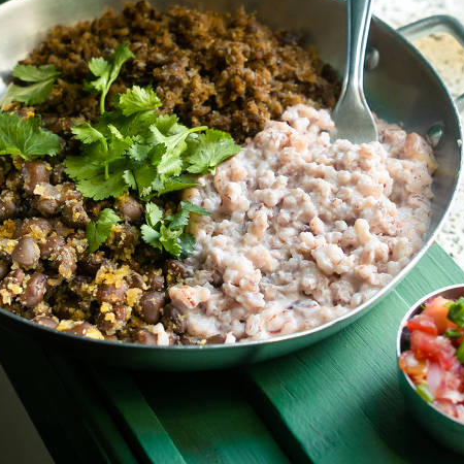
How long would a straight line from the green herb garnish at column 10, row 135 to the cilantro sprig at column 143, row 150 be?
A. 2 inches B. 1 inch
-> A
What's the camera depth reading for the green herb garnish at column 10, row 135?
A. 43 inches B. 20 inches
-> B
